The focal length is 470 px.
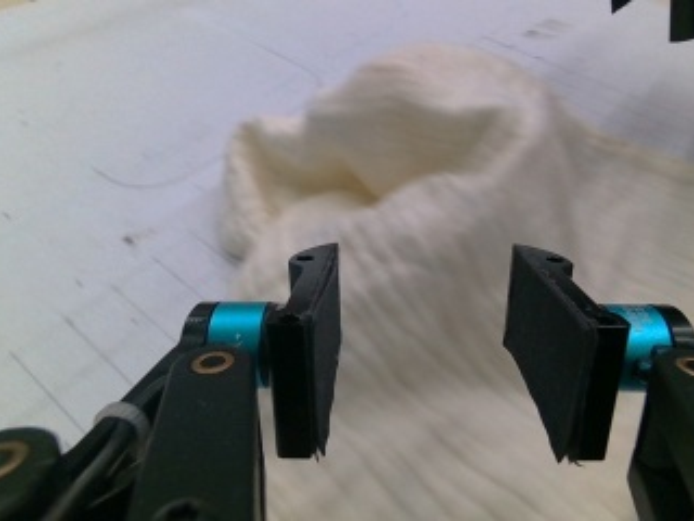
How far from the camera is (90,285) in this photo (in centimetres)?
19.7

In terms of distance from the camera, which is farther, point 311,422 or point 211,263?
point 211,263

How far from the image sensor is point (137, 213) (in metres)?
0.22

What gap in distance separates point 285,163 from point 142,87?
0.437ft

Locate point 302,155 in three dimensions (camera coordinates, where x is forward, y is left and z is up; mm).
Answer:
(211, 19, 47)

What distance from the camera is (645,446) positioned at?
6.8cm

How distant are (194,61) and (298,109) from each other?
0.09m

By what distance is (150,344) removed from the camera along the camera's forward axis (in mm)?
181

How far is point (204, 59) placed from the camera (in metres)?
0.31

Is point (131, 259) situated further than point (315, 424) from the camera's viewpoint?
Yes

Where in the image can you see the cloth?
[463,218]

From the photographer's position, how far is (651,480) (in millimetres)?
66

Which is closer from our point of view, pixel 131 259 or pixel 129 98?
pixel 131 259

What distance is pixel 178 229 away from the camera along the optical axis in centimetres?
21.8

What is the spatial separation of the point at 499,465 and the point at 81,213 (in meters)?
0.21

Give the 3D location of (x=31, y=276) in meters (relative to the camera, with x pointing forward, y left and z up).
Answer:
(0.199, 0.127, -0.007)

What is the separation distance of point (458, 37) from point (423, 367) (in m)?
0.28

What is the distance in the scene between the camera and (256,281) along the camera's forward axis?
18.5 centimetres
